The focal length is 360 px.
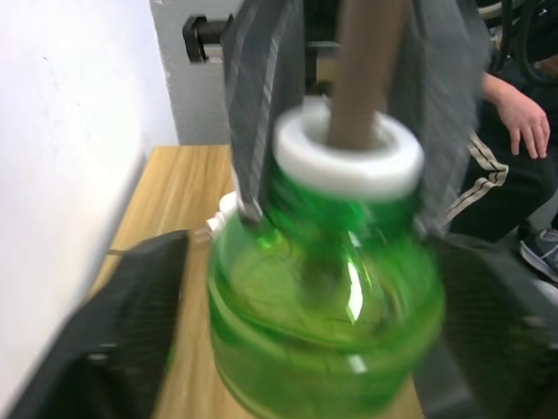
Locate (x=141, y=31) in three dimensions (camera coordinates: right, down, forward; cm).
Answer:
(-21.9, -28.3, 56.4)

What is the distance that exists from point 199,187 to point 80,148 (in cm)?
14.9

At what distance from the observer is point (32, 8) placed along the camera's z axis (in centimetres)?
30.9

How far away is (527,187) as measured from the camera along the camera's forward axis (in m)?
0.847

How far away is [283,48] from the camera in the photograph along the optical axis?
7.8cm

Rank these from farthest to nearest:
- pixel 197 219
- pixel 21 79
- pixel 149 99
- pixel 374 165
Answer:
pixel 149 99 > pixel 197 219 > pixel 21 79 > pixel 374 165

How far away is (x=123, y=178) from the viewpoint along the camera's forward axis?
19.64 inches

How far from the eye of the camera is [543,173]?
32.63 inches

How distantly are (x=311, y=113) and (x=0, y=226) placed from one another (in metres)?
0.309

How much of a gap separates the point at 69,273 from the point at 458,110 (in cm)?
40.2

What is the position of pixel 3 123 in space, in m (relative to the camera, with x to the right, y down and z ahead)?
(-0.218, -0.068, 0.278)

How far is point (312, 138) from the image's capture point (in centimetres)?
6.7

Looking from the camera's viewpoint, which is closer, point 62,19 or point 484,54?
point 484,54

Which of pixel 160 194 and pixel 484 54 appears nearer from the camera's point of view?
pixel 484 54

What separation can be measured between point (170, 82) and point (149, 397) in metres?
0.715

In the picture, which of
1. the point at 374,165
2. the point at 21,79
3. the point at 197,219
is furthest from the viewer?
the point at 197,219

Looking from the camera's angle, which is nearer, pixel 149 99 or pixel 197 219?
pixel 197 219

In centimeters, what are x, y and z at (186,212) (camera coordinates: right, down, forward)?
(-11.4, 0.4, 43.8)

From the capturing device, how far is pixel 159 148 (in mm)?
558

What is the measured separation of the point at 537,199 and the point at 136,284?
3.366 ft

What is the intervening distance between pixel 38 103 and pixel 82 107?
0.074 meters

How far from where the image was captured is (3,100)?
0.277 meters

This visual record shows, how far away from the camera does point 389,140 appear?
66 mm
